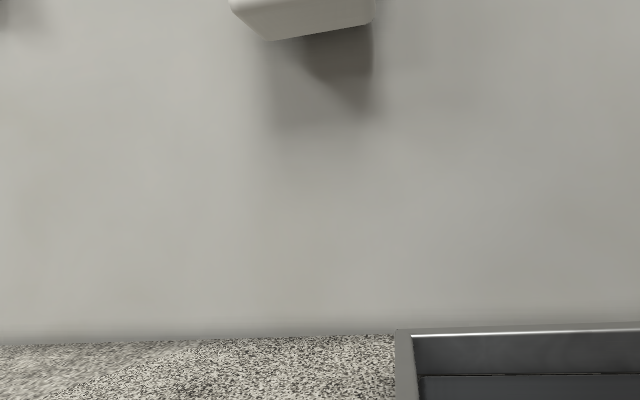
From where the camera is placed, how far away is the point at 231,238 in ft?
1.934

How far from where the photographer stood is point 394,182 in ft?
1.762

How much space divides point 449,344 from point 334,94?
343 millimetres

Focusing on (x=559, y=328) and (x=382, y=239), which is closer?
(x=559, y=328)

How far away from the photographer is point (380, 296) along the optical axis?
22.04 inches

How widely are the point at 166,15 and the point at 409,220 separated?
17.85 inches

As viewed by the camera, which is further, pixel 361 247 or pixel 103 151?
pixel 103 151

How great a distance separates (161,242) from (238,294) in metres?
0.146

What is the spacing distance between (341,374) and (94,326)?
1.440ft

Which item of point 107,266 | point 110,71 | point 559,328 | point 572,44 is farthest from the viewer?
point 107,266

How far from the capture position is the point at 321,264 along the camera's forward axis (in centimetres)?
57.0

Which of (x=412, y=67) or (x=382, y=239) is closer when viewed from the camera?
(x=412, y=67)

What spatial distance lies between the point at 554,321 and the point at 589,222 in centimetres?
13.8

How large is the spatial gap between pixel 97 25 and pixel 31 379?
520 millimetres

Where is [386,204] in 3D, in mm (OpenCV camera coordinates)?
(92, 6, 543)

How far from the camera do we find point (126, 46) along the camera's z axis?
0.582 metres

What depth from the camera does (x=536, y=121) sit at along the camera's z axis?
49.7 cm

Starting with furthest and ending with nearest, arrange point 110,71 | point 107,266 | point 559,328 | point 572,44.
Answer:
1. point 107,266
2. point 110,71
3. point 572,44
4. point 559,328

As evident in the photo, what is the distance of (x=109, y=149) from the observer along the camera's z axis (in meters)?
0.607

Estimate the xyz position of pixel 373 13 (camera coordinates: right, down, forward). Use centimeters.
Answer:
(6.3, -21.9, 46.0)

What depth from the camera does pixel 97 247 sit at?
0.632 metres

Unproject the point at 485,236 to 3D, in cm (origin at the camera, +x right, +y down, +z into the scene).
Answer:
(22.1, 4.9, 52.5)

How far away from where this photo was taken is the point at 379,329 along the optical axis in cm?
56.6
